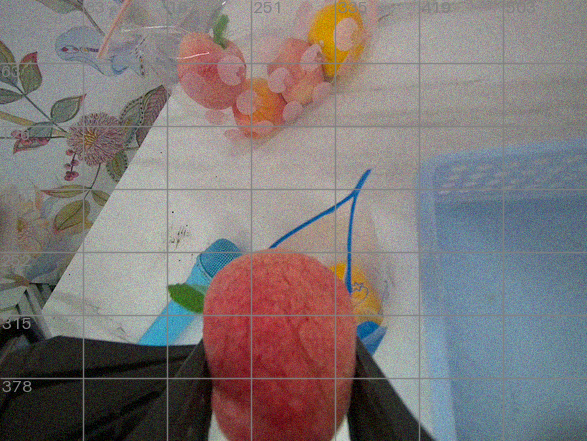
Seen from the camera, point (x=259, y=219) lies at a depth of 30.1cm.
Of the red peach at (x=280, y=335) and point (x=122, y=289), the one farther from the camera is point (x=122, y=289).
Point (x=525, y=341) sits 20.5cm from the camera.
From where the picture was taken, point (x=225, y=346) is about 7.2cm away.
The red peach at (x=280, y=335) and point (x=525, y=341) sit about 23.2cm from each other.
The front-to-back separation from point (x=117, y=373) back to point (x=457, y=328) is 12.0cm.
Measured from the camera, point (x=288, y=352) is 6.9cm away.
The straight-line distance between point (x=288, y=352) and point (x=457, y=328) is 20.9cm.
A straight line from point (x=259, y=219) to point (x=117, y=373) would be 21.3cm long.
